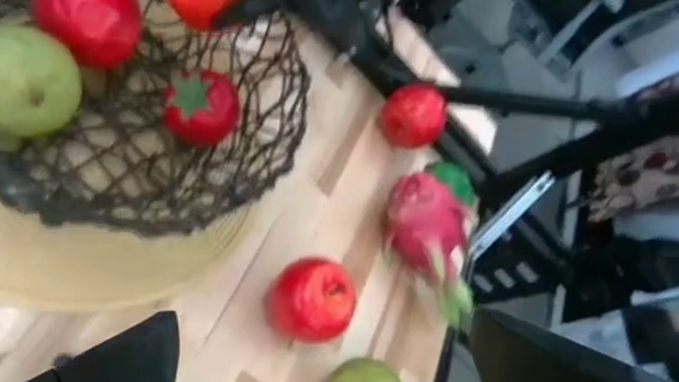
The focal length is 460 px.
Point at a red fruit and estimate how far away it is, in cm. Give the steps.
Location: (312, 297)
Edge pixels: (271, 289), (354, 310)
Size in the image = √((354 − 271)² + (310 − 289)²) = 86 px
Actual size ≈ 7.8 cm
Distance from the camera = focal length × actual size / size in the image = 460 × 7.8 / 86 = 41.7 cm
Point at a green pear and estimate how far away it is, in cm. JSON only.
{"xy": [14, 83], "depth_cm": 29.3}
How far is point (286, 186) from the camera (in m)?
0.509
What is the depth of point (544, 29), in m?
2.126
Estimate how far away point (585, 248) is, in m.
0.791
